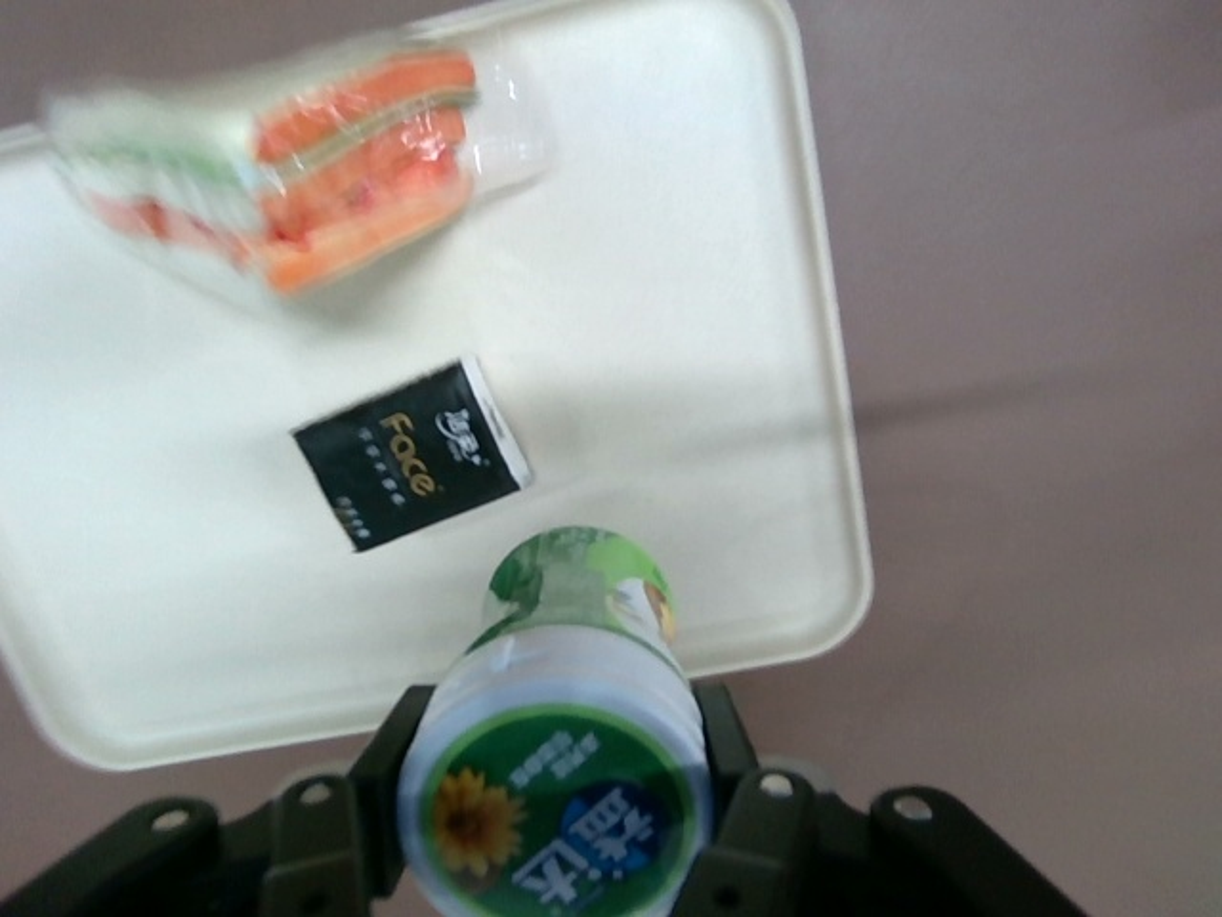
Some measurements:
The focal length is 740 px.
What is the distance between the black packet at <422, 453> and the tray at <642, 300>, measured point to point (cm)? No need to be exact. Approx. 10 centimeters.
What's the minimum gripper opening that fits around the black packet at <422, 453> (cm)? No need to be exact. Approx. 5 centimeters.
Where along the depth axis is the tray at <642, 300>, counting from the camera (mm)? Approx. 284 millimeters.
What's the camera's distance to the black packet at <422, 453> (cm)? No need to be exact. Approx. 27 centimeters.
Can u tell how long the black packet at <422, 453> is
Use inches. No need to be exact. Approx. 3 inches.
